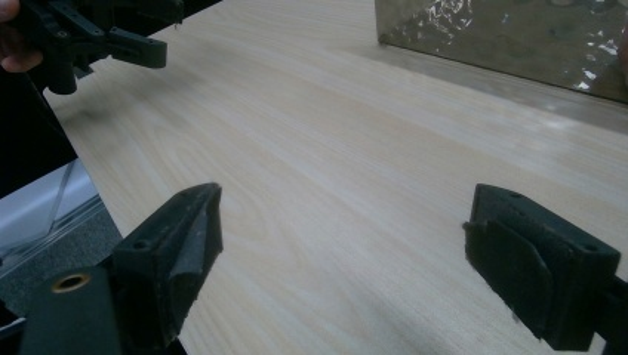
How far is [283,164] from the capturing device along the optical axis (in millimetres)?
228

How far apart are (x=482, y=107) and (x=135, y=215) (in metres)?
0.25

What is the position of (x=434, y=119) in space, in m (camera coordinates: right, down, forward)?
(0.085, -0.042, 0.225)

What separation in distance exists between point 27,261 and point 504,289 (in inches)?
58.22

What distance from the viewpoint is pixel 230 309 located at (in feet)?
0.53

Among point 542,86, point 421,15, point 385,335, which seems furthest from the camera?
point 421,15

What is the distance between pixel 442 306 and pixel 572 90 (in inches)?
7.01

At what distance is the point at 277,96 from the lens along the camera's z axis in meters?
0.29

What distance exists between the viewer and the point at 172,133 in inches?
10.97

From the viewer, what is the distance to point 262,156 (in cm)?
23.8

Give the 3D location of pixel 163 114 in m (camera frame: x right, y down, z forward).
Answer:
(-0.141, -0.061, 0.304)

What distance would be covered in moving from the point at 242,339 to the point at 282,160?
12.0cm

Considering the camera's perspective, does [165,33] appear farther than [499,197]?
Yes

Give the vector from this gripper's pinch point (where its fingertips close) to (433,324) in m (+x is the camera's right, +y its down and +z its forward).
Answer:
(0.043, 0.055, 0.026)

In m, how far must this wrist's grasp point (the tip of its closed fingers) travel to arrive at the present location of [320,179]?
0.10

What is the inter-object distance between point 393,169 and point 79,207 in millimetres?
1318

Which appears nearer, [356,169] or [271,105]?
[356,169]

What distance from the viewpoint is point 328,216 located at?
0.619ft

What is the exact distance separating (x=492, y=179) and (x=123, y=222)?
23.5 centimetres

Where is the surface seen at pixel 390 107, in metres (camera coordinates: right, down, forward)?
(0.059, -0.054, 0.244)

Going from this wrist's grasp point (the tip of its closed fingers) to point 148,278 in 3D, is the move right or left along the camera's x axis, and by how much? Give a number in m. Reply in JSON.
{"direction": "left", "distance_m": 0.041}

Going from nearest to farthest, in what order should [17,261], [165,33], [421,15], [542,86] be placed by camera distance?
[542,86], [421,15], [165,33], [17,261]

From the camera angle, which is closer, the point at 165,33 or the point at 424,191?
the point at 424,191

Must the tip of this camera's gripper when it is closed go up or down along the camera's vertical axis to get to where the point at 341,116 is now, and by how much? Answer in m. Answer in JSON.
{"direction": "up", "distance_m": 0.057}

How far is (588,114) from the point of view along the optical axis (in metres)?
0.20

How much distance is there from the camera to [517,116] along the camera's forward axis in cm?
21.0

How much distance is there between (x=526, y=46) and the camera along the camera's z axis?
213mm
